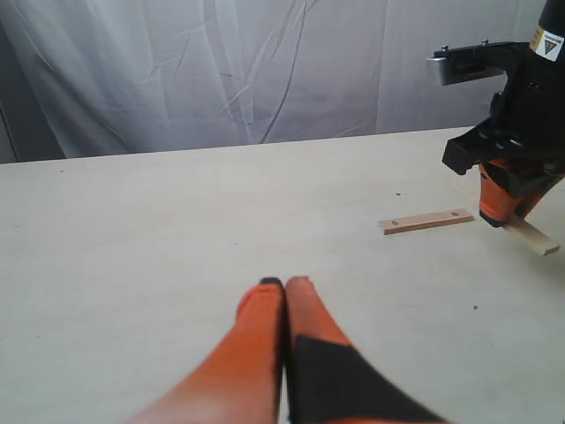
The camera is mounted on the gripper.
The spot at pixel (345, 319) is 0.0 centimeters above the work surface.
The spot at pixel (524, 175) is 12.7 centimeters above the work surface.
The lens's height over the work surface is 28.3 centimeters.
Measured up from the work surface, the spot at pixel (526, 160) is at 14.0 centimeters.
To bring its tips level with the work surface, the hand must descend 19.6 centimeters.
